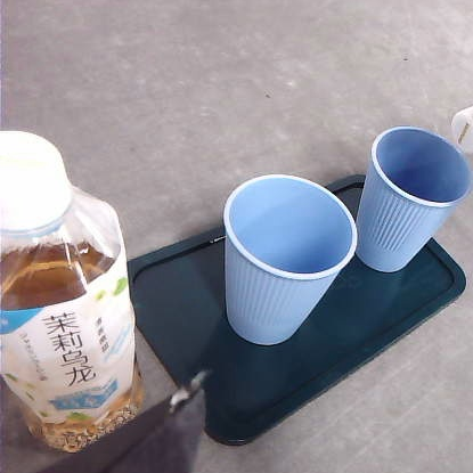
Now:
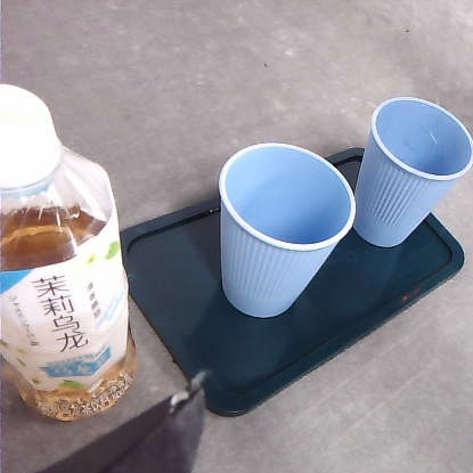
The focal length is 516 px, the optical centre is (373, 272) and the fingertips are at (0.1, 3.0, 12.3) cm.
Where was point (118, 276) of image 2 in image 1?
[126, 310]
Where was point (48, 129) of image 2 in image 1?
[58, 171]
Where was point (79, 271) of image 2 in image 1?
[88, 308]
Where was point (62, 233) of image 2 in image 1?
[71, 268]
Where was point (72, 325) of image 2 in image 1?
[80, 359]
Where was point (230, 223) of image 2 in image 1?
[234, 254]
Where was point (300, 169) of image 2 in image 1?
[301, 199]
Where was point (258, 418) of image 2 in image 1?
[263, 447]
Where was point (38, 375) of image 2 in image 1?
[46, 408]
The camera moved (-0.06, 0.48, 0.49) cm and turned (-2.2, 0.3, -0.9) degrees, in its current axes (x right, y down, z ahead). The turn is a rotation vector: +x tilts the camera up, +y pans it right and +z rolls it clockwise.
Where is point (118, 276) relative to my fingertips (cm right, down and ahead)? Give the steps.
Match in image 1: (126, 310)
Lens distortion: small
With the camera's turn undone = (126, 310) rotated by (2.2, -0.3, 0.9) degrees = (123, 286)
Shift in y = 286 − 276 = 10 px
Pixels from centre = 286 − 272 = 14 px
Depth = (focal length × move down − pixels from centre × move ahead) / shift = (516 × 0.48 − 14 × 0.49) / 10 = (247.68 − 6.86) / 10 = 240.82 / 10 = 24.1 cm
Right of the camera = (x − centre x) × depth / focal length = (118 − 373) × 24.1 / 516 = -11.9 cm
Down from the camera = (y − centre y) × depth / focal length = (276 − 272) × 24.1 / 516 = 0.2 cm
From the fingertips = (right, down, depth) − fingertips = (-11.9, 0.2, 24.1) − (0.1, 3.0, 12.3) = (-12.0, -2.8, 11.8) cm
Between the fingers? no
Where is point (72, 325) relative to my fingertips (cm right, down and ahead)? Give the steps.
Match in image 1: (80, 359)
Lens distortion: small
With the camera's turn undone = (80, 359) rotated by (2.2, -0.3, 0.9) degrees = (77, 334)
Shift in y = 334 − 325 = 9 px, too small to triangulate
Estimated depth ≈ 22.6 cm
Right of the camera = (x − centre x) × depth / focal length = (72 − 373) × 22.6 / 516 = -13.2 cm
Down from the camera = (y − centre y) × depth / focal length = (325 − 272) × 22.6 / 516 = 2.3 cm
From the fingertips = (right, down, depth) − fingertips = (-13.2, 2.3, 22.6) − (0.1, 3.0, 12.3) = (-13.3, -0.7, 10.3) cm
Between the fingers? no
